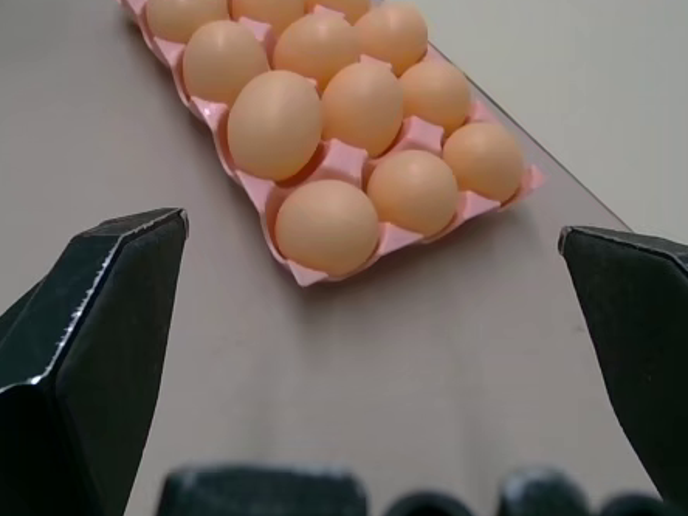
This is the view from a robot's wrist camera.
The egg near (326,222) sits 24.2 centimeters from the camera.
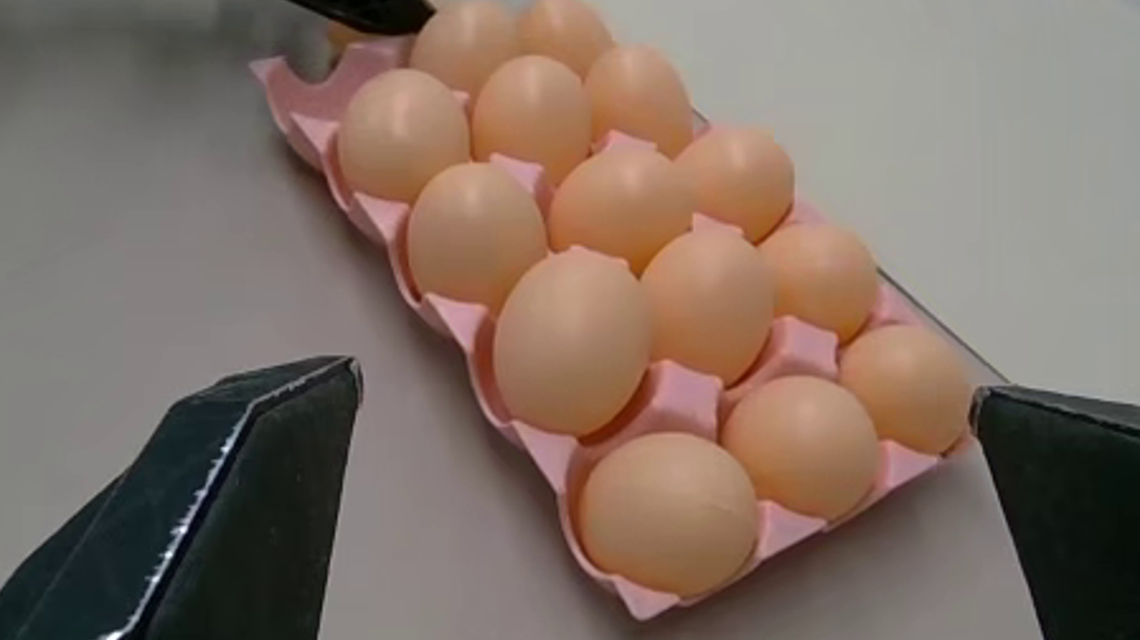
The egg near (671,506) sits 23.7 centimeters from the camera.
